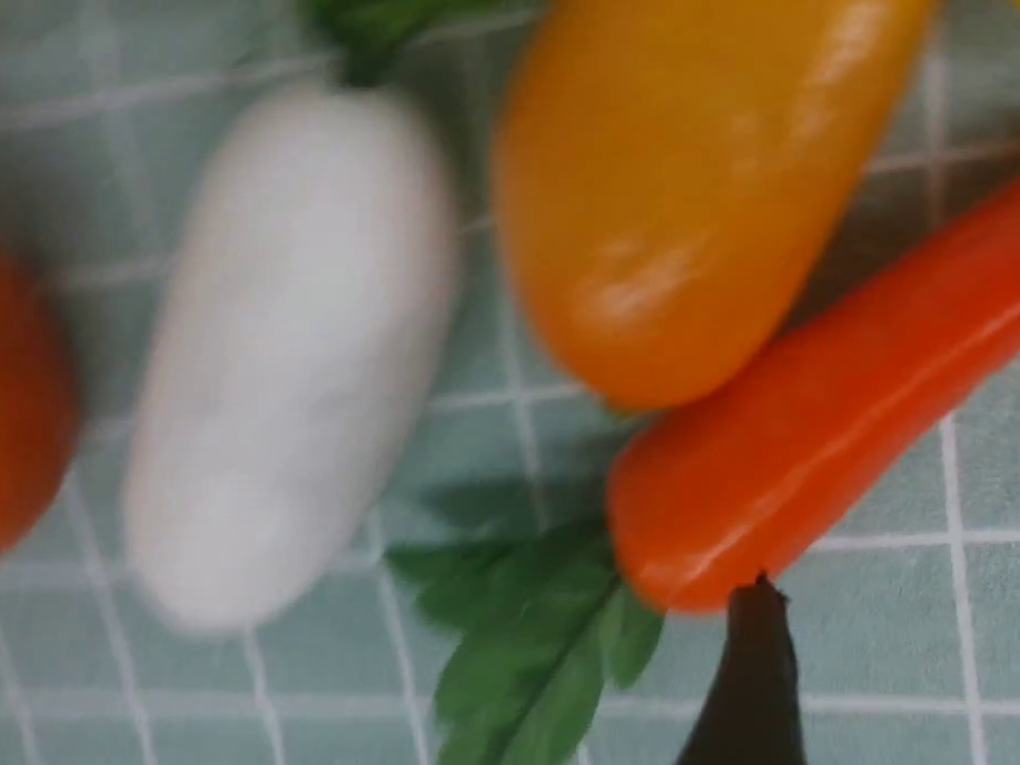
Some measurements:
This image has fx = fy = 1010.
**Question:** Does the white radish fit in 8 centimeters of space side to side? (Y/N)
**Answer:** Y

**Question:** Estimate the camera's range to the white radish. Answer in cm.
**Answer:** That's 20.1 centimeters.

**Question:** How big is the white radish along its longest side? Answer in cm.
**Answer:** It comes to about 12.8 centimeters.

